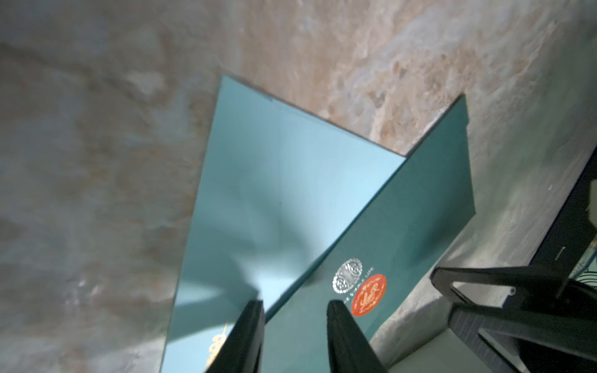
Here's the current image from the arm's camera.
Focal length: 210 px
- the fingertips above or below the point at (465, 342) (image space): above
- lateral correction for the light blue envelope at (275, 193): 0.3 inches left
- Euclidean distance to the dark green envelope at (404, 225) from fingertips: 3.4 inches
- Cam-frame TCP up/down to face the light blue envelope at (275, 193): up
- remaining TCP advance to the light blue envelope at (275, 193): 0.4 inches
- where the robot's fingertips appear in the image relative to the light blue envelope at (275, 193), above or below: below
